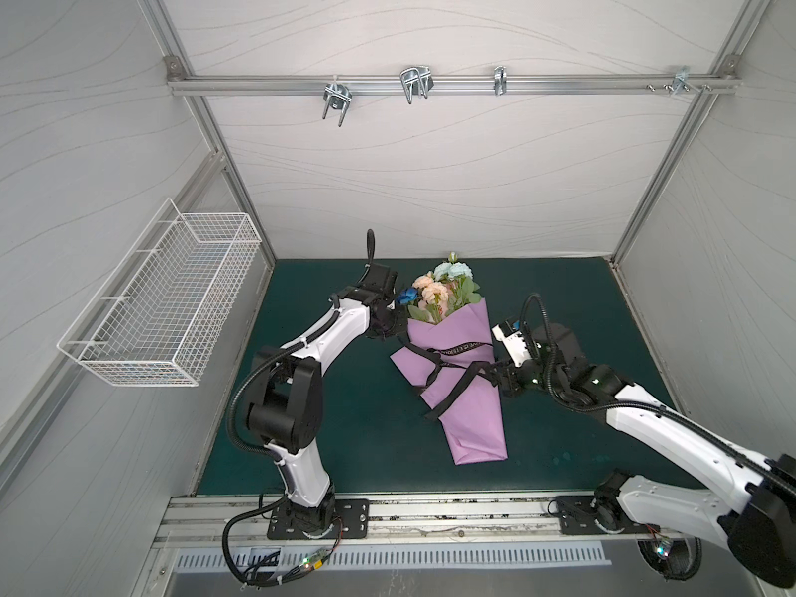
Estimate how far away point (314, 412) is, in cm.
50.7
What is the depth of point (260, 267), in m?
1.231
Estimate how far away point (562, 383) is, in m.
0.611
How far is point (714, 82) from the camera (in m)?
0.811
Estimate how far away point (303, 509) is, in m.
0.633
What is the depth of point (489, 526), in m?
0.748
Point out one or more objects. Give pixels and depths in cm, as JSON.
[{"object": "aluminium crossbar rail", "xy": [180, 85], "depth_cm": 78.9}, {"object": "aluminium base rail", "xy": [440, 517], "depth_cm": 76.5}, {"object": "metal bracket clamp", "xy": [500, 83], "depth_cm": 80.1}, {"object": "white wire basket", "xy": [183, 295], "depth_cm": 72.7}, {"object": "white vent grille strip", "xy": [338, 558], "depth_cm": 71.2}, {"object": "metal bolt clamp", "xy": [680, 78], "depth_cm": 78.3}]
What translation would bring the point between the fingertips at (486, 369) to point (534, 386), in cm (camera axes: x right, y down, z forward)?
7.2, 0.8, -11.4
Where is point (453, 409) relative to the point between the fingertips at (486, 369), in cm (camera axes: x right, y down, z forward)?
-6.7, 10.7, 6.0
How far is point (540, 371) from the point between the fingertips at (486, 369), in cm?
15.3
